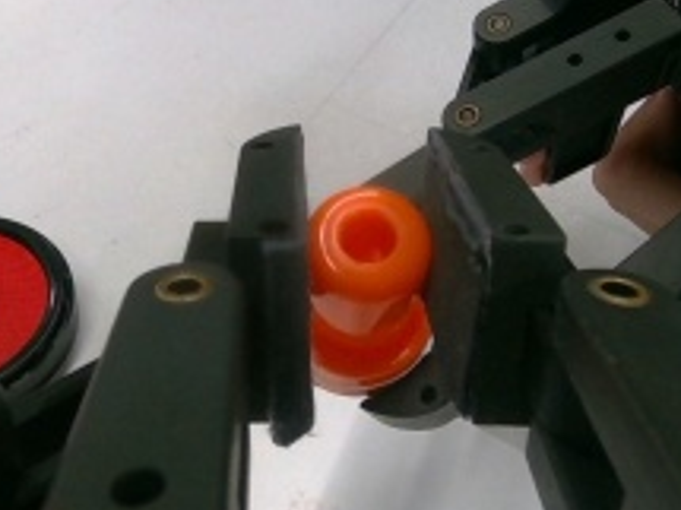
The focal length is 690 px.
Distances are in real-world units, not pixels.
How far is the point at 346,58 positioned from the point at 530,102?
191 millimetres

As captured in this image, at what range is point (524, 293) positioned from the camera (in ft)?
0.270

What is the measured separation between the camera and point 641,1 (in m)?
0.148

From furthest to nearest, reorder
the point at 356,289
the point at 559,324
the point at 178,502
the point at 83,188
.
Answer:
the point at 83,188 → the point at 356,289 → the point at 559,324 → the point at 178,502

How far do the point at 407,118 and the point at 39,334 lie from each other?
0.568ft

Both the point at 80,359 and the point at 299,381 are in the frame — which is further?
the point at 80,359

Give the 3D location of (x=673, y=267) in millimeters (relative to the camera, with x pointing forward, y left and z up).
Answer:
(118, -56, -2)

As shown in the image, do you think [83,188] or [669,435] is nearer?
[669,435]

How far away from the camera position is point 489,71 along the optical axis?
149 mm

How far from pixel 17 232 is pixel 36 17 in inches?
5.49

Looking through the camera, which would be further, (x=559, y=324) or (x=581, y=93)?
(x=581, y=93)

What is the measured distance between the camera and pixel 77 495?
1.94 inches

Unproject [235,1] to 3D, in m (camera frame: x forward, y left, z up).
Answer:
(0.329, 0.051, 0.122)

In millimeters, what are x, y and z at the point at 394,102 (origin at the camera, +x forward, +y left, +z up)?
(298, -23, 66)

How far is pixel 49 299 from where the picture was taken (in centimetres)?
19.4

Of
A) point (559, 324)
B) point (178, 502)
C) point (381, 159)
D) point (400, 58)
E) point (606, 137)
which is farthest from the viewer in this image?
point (400, 58)

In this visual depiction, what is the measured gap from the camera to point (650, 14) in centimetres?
13.7

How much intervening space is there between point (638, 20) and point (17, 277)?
17.3 centimetres

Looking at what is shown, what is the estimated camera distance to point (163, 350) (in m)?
0.065

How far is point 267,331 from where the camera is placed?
0.268 ft

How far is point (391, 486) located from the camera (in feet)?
0.618

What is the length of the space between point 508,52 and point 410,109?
0.503 feet

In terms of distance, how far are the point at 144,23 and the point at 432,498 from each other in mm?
237
